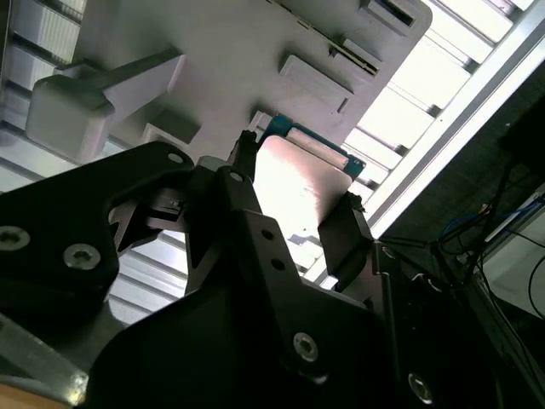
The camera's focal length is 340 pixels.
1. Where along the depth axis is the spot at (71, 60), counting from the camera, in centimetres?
26.2
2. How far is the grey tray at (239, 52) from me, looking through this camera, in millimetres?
251
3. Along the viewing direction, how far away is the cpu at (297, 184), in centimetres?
14.3
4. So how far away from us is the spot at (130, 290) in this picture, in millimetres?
396
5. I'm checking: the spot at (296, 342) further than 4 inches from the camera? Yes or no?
No
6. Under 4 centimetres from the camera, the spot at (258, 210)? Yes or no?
No
